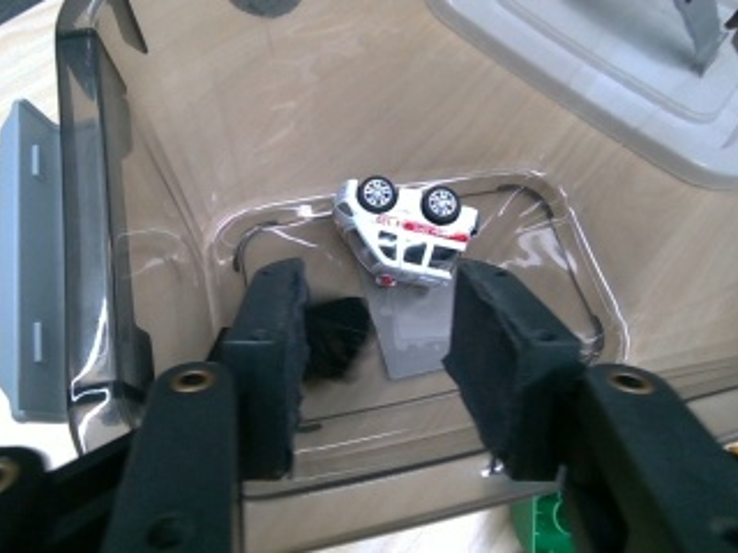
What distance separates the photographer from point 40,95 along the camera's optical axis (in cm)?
26.6

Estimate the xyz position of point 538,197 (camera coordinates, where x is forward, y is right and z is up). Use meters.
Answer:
(0.286, 0.094, 0.044)

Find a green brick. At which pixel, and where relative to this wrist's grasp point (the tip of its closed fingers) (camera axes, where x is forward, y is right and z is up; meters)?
(538,519), offset (0.087, 0.064, -0.088)

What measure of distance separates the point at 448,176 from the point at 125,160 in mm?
189

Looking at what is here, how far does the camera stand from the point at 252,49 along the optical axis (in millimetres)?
300

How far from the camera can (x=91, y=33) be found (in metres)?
0.128

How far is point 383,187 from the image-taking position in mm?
215

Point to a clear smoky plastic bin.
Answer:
(95, 231)

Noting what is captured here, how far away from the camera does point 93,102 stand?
0.399 feet

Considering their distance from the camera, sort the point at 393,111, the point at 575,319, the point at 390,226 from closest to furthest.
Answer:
the point at 390,226 → the point at 575,319 → the point at 393,111

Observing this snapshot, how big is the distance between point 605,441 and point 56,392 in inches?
4.48

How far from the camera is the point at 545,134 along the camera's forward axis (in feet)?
1.003

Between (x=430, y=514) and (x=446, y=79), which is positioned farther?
(x=446, y=79)

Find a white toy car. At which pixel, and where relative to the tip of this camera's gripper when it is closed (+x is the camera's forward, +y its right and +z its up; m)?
(407,226), offset (0.103, 0.014, 0.029)

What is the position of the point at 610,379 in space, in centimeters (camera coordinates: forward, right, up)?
(7.2, 3.4, -1.4)

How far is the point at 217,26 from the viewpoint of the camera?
30.3 cm

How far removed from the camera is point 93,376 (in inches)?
3.68

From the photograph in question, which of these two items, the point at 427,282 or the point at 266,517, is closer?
the point at 266,517

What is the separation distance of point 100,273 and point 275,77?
8.80 inches

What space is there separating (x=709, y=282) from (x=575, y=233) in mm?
76
